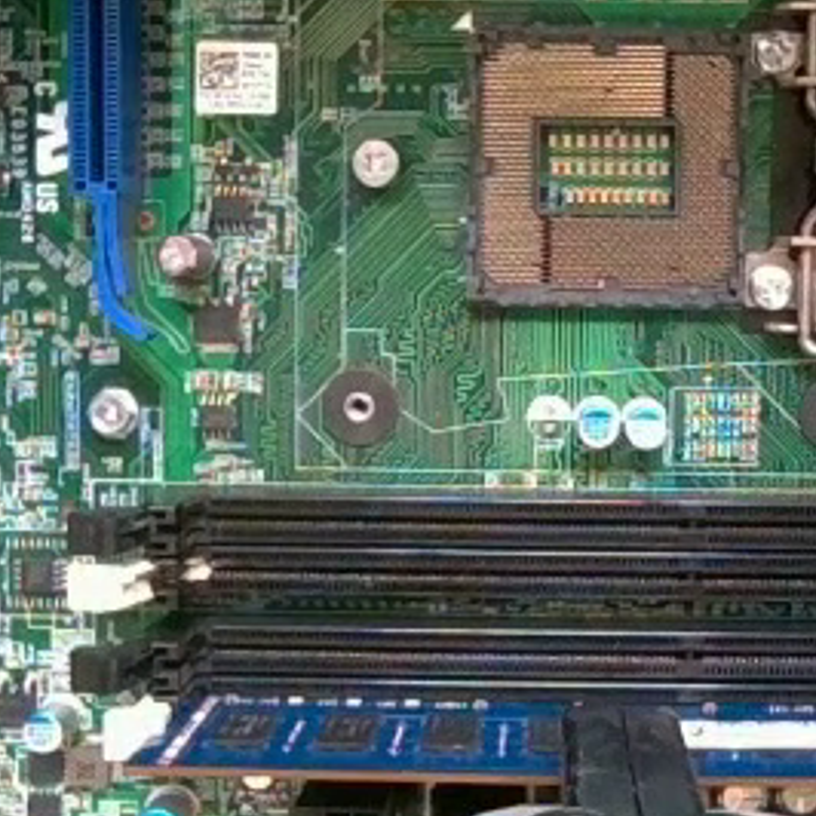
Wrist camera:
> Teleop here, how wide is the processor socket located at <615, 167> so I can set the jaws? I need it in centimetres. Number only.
4
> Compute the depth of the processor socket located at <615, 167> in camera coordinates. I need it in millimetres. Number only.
187
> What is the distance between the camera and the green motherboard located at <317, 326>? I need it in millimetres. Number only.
190
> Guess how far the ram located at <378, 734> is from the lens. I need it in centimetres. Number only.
17
